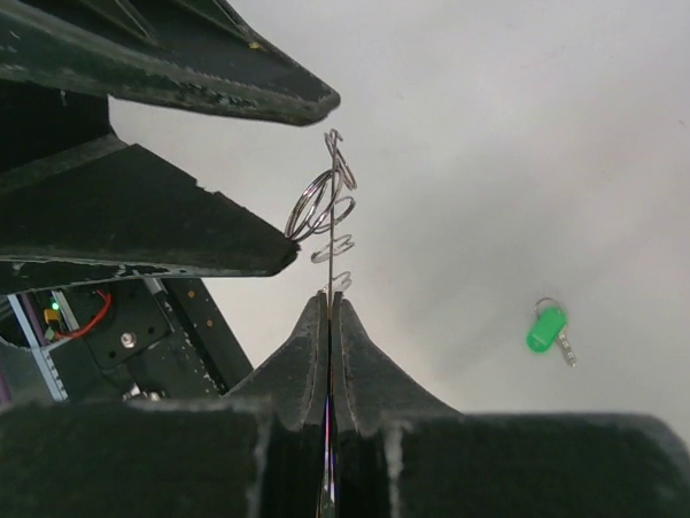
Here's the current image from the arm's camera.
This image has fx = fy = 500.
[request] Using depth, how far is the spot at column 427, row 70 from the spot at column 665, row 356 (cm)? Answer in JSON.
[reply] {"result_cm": 37.9}
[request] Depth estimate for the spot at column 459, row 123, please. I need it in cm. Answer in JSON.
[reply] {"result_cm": 53.8}
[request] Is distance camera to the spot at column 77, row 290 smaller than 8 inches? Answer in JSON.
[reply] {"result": false}
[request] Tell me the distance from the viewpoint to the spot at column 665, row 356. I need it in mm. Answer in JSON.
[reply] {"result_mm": 466}
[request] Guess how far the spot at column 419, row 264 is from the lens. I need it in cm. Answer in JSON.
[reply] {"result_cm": 48.8}
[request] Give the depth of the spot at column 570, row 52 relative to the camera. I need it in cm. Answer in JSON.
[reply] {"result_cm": 57.0}
